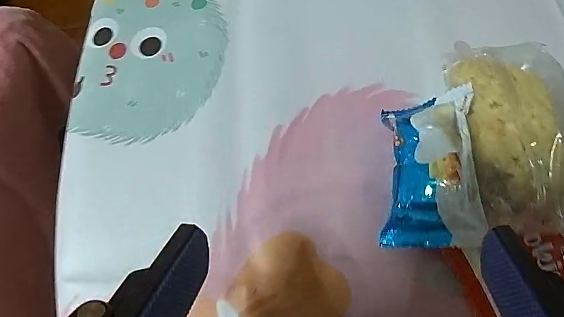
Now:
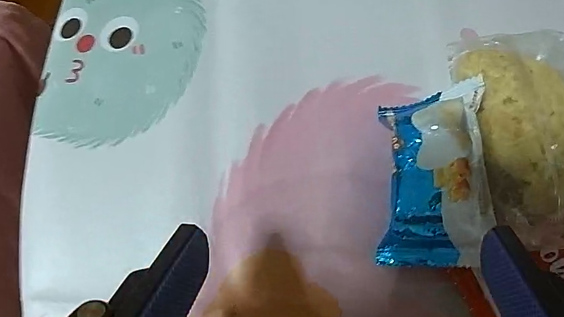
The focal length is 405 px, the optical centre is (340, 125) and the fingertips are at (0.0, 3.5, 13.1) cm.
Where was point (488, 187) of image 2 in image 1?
[476, 178]
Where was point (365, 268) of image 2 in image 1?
[370, 249]
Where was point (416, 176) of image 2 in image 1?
[414, 169]
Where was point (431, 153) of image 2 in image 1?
[427, 149]
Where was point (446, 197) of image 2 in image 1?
[440, 187]
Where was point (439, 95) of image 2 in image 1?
[434, 100]
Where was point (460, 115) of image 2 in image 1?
[451, 117]
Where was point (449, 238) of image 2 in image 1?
[443, 222]
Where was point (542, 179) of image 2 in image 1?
[523, 172]
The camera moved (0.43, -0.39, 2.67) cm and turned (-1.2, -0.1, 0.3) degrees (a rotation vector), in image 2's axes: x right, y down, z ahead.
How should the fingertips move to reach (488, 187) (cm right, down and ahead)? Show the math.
In image 1: (476, 178)
Lens distortion: small
Corrected for the turn = (476, 178) rotated by (1.2, 0.1, -0.3) degrees = (477, 169)
Shift in y = 169 - 187 = -18 px
Pixels from centre = 169 - 125 = 44 px
Depth = (focal length * move down - pixels from centre * move ahead) / shift = (405 * (-0.39) - 44 * 2.67) / (-18) = (-157.95 - 117.48) / (-18) = -275.43 / (-18) = 15.3 cm
Right of the camera: about 5.9 cm
Down from the camera: about 2.5 cm
From the fingertips = (right, down, depth) - fingertips = (5.9, 2.5, 15.3) - (0.0, 3.5, 13.1) = (5.9, -1.0, 2.2) cm
Is that point where the fingertips would close? no
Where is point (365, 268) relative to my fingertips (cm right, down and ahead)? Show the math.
In image 1: (370, 249)
Lens distortion: too large to triangulate
Depth by eye: about 16.0 cm
Right of the camera: about 1.1 cm
Down from the camera: about 6.0 cm
From the fingertips = (right, down, depth) - fingertips = (1.1, 6.0, 16.0) - (0.0, 3.5, 13.1) = (1.1, 2.5, 2.9) cm
Is that point where the fingertips would close? no
